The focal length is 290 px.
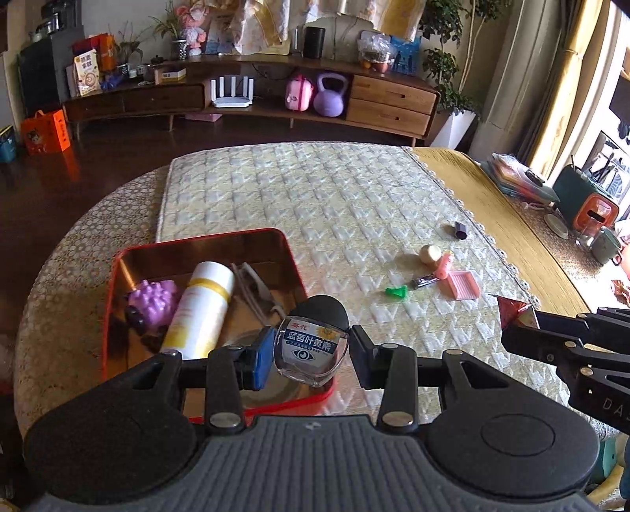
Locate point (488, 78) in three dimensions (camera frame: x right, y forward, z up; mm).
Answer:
(1151, 1384, 1199)

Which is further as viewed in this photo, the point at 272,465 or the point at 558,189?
the point at 558,189

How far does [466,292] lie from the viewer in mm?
363

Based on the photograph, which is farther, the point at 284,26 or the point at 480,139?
the point at 480,139

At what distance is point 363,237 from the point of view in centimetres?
41.4

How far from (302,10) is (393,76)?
67.5 centimetres

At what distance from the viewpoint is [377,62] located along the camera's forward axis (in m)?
1.397

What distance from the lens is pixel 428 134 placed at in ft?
5.225

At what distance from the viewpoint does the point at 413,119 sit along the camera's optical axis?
153.6 centimetres

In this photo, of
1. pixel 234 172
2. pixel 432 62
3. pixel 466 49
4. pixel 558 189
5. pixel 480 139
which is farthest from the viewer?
pixel 480 139

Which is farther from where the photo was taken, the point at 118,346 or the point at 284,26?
the point at 284,26

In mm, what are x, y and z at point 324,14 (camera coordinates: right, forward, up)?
(74, 1279, 1458)

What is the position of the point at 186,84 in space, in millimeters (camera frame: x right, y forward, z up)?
(-736, 1388, 1042)

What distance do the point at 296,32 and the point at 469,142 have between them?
4.465ft

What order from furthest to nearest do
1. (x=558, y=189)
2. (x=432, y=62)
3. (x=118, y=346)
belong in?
(x=432, y=62), (x=558, y=189), (x=118, y=346)

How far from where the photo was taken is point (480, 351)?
1.000 feet

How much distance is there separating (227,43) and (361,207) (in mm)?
1713

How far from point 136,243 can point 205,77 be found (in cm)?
160.5

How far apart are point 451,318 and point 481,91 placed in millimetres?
1892

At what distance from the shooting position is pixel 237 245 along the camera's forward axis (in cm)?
30.9

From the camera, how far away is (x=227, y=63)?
1.436 metres

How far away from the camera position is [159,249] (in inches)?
10.96

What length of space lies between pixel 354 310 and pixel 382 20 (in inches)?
71.15
